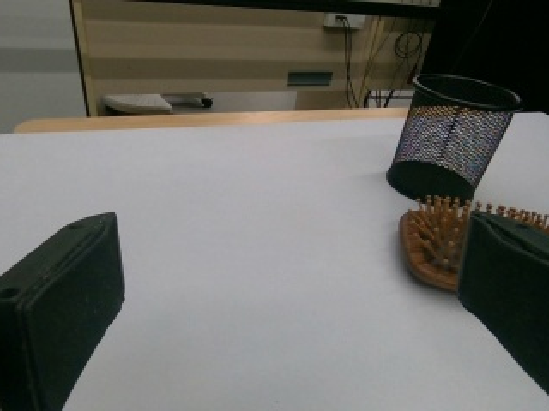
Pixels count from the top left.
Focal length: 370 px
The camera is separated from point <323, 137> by 18.0 inches.
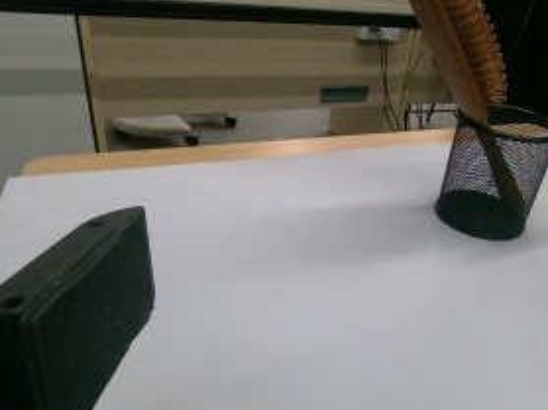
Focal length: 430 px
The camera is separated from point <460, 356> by 9.8 inches.
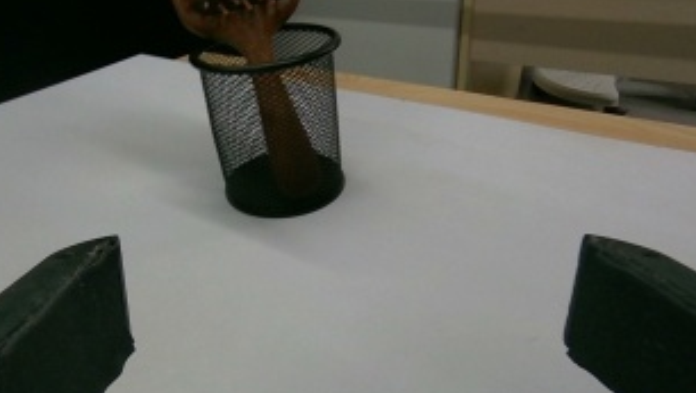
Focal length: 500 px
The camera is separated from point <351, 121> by 17.2 inches.
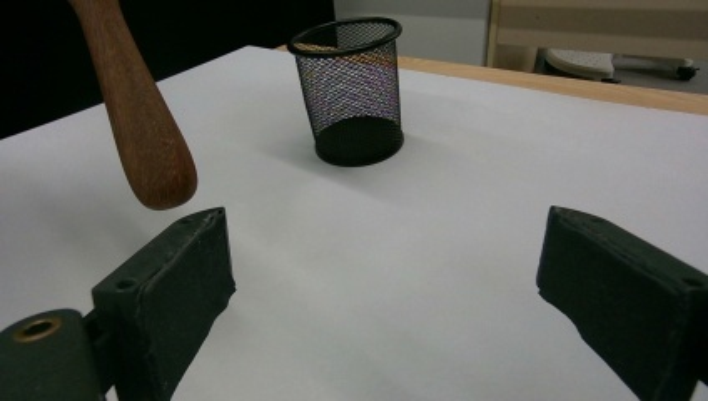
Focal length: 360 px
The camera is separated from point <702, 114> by 12.8 inches.
